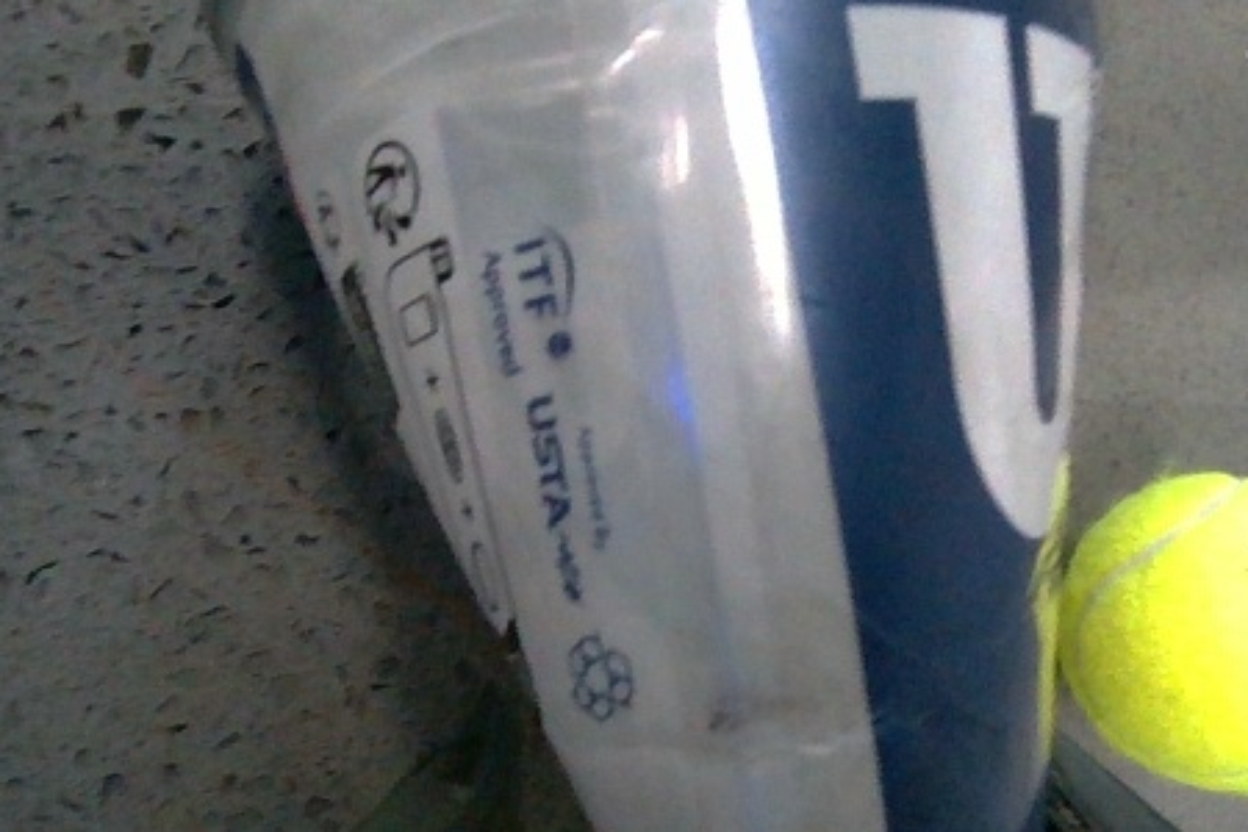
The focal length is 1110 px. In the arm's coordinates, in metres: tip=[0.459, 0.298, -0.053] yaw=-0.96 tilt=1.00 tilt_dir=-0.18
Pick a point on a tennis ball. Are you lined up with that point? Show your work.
Tennis ball: pixel (1232, 628)
Spot straight below the gripper: (456, 695)
Error right in the image ~ 0.147 m
Error up in the image ~ 0.008 m
Image right, in the arm's axes = (cos(yaw), sin(yaw)) = (cos(-0.96), sin(-0.96)) = (0.574, -0.819)
Image up, in the arm's axes = (-sin(yaw), cos(yaw)) = (0.819, 0.574)
Move = error right * image right + error up * image up = 0.147 * (0.574, -0.819) + 0.008 * (0.819, 0.574) = (0.091, -0.116) m
Target = tip + move = (0.459, 0.298) + (0.091, -0.116) = (0.550, 0.182) m
Distance to move = sqrt(0.091**2 + (-0.116)**2) = 0.147 m
Lined up (within 0.02 m)? 0.147 >= 0.02, so no
